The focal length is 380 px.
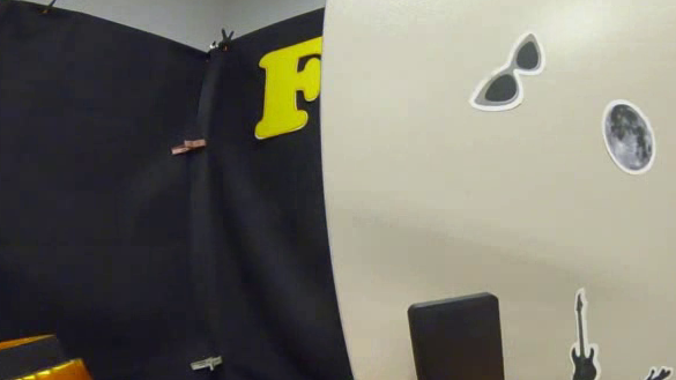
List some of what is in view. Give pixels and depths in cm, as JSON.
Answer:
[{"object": "sticker-covered door", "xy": [520, 183], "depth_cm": 12.2}]

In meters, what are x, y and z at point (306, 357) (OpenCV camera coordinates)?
(-0.105, 0.461, 0.846)

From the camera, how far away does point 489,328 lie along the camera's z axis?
0.337 feet

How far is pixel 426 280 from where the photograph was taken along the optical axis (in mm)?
126

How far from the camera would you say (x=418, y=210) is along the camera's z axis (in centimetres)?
13.0

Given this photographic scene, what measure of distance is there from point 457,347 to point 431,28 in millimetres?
140

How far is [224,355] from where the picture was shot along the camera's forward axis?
91.3 cm

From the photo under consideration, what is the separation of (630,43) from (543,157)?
3.25 inches

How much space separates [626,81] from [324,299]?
812mm

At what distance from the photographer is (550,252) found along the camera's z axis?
11.6cm

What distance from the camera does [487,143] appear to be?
127 mm

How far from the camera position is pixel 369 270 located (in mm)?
131

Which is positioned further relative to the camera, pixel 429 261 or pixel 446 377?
pixel 429 261

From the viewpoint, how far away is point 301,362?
0.863 m

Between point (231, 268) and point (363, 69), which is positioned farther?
point (231, 268)

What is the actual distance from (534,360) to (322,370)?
32.96 inches

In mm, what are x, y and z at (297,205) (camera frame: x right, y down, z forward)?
(-98, 39, 888)
